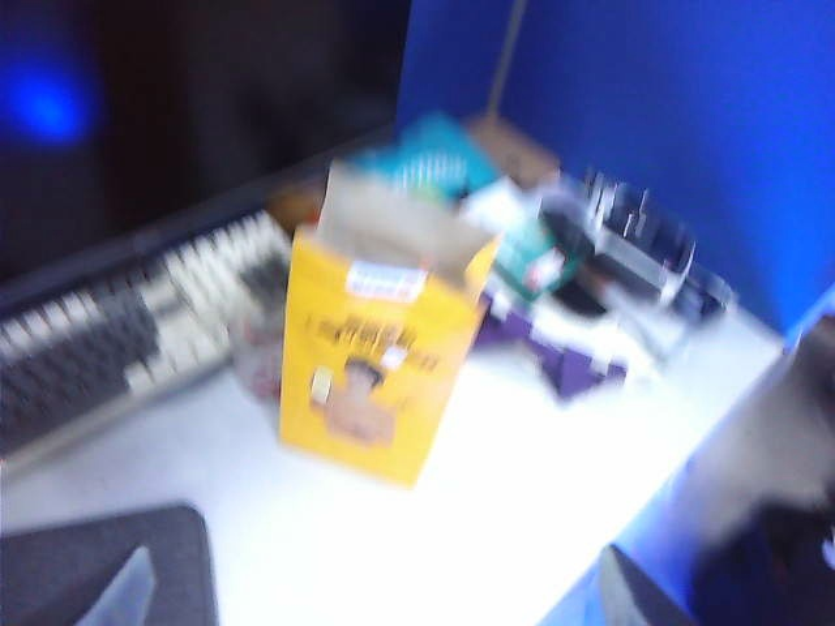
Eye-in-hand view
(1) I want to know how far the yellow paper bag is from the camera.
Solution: That's 423 millimeters.
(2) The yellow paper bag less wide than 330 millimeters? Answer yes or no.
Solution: yes
